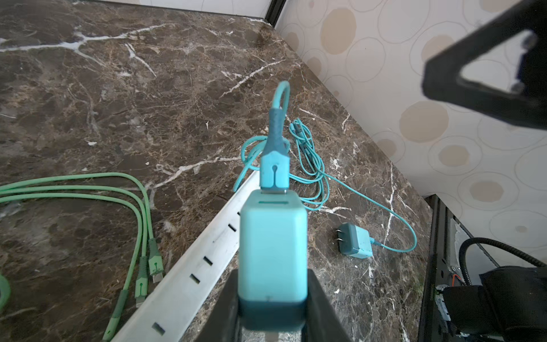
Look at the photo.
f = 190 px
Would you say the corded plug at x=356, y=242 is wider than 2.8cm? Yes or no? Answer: Yes
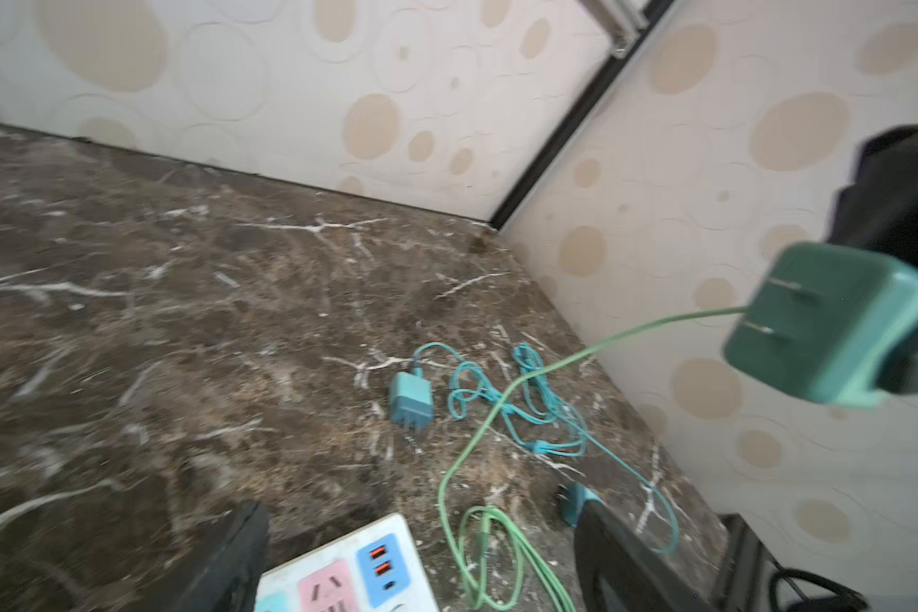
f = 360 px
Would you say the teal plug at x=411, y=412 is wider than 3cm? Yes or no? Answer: Yes
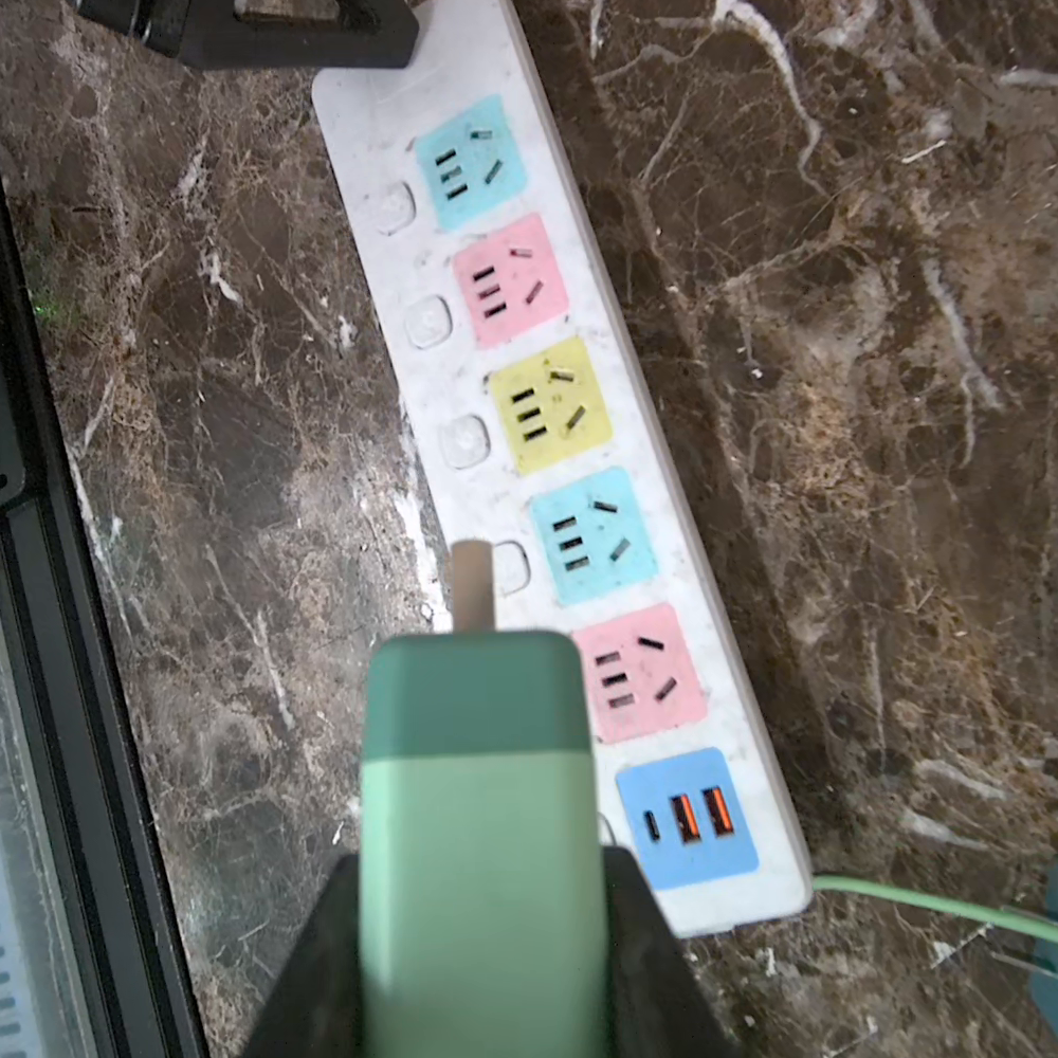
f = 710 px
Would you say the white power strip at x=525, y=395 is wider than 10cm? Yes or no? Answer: No
